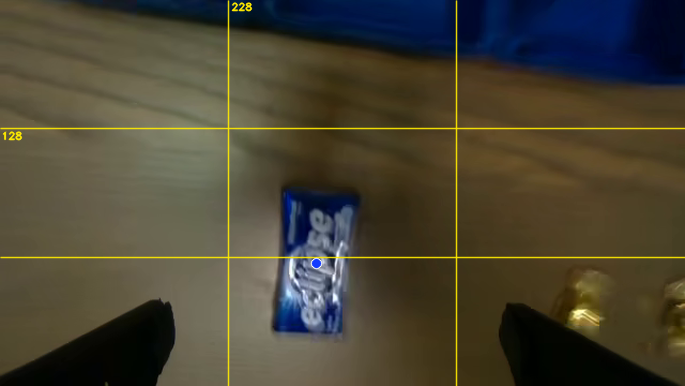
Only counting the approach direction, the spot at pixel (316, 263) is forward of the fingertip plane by 6.1 cm.
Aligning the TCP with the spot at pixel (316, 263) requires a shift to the left.
